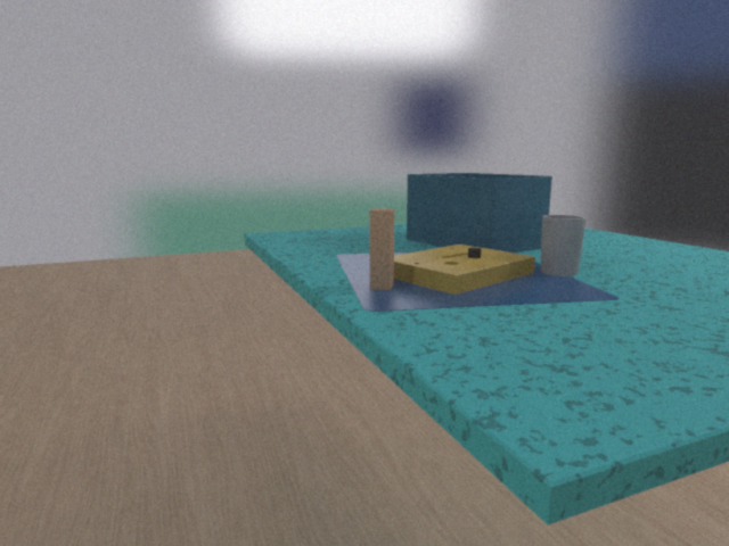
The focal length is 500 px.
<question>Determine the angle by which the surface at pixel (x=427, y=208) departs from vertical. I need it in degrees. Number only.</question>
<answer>0</answer>
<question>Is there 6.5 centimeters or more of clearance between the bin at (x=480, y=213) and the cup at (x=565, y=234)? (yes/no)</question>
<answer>Yes</answer>
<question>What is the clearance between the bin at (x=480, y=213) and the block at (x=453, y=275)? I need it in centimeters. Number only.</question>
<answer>5.0</answer>
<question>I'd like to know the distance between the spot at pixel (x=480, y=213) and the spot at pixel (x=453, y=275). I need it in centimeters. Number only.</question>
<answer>28.9</answer>
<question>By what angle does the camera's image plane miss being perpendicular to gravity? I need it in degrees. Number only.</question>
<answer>77</answer>
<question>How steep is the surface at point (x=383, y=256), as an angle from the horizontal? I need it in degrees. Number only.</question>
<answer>90</answer>
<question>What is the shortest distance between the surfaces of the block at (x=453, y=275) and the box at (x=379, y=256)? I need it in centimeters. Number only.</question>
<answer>2.6</answer>
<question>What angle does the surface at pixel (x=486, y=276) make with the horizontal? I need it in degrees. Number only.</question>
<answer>90</answer>
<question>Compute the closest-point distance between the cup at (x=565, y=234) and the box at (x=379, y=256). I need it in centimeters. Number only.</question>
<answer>25.0</answer>
